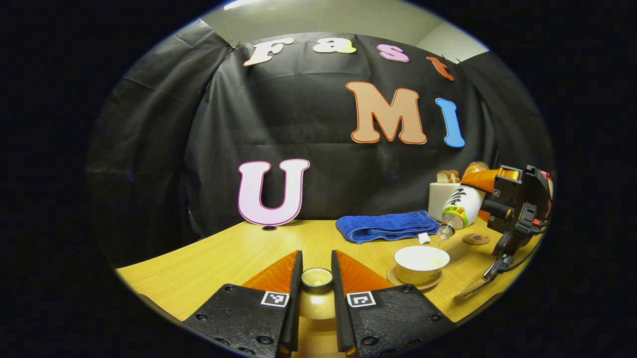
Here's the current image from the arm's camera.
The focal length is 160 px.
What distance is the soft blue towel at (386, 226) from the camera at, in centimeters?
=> 42.3
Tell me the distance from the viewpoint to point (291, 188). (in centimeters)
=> 59.9
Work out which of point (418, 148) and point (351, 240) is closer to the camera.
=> point (351, 240)
